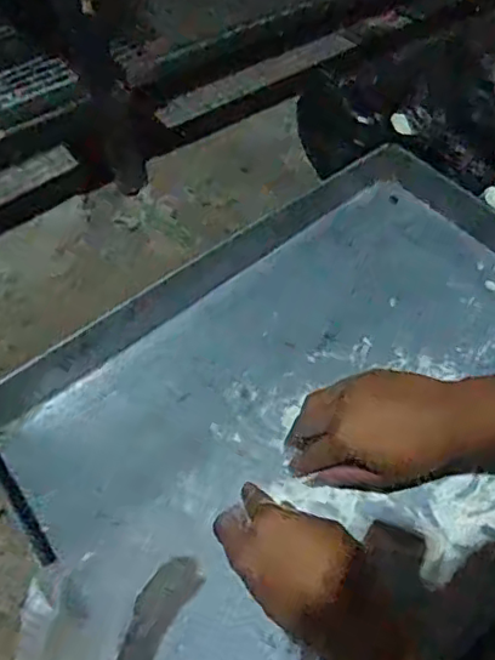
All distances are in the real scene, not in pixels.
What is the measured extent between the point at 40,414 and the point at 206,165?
35.1cm

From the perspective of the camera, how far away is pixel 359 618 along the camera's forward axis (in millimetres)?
472

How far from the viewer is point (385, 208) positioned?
0.74 m

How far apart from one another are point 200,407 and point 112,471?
0.09 meters

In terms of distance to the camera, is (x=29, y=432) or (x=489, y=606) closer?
(x=489, y=606)

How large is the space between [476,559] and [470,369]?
17.7 cm

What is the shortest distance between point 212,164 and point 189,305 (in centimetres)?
21.2

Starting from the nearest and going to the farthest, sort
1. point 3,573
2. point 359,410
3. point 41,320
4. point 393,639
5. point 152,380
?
point 393,639 < point 359,410 < point 3,573 < point 152,380 < point 41,320

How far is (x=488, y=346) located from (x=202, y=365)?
270 mm

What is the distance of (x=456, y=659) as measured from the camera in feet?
1.47

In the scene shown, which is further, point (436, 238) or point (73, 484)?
point (436, 238)

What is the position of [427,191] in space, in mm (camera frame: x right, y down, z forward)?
(196, -151, 727)

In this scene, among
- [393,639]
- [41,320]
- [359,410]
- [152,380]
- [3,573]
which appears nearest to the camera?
[393,639]

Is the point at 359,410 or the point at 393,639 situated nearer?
the point at 393,639

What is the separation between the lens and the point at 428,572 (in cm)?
50.6

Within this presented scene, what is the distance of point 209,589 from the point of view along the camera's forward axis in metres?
0.53

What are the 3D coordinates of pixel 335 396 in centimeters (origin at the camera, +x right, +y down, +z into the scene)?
(6.8, 5.0, 52.2)

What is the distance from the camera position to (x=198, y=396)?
0.65 meters

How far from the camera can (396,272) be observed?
69.9cm

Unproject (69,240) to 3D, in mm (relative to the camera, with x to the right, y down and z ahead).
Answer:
(-199, -102, 808)

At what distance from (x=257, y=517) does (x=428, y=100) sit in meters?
0.53

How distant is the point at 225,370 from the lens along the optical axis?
0.65m

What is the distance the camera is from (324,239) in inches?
28.99
